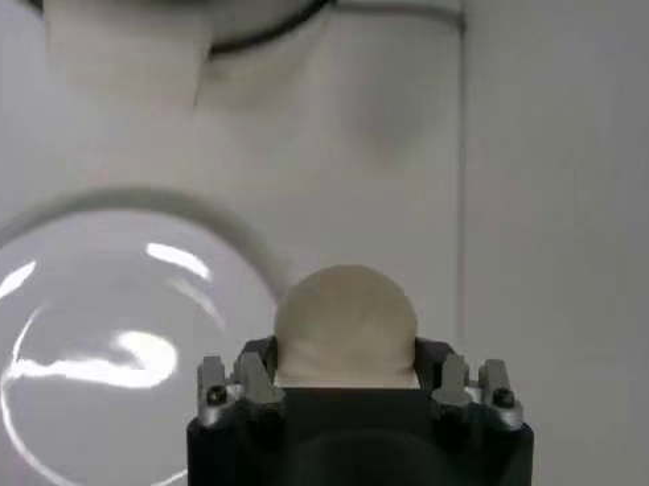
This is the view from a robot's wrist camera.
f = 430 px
What's the range from the camera to pixel column 187, row 23? Tell me briefly. Roughly 24 centimeters.
Looking at this photo, would you say the bun seen at column 344, row 326 is nearer to the camera than pixel column 516, row 54? (yes/no) yes
Depth estimate for pixel column 262, row 87, please. Tell me briefly. The camera is 45 centimeters from pixel column 262, row 87.
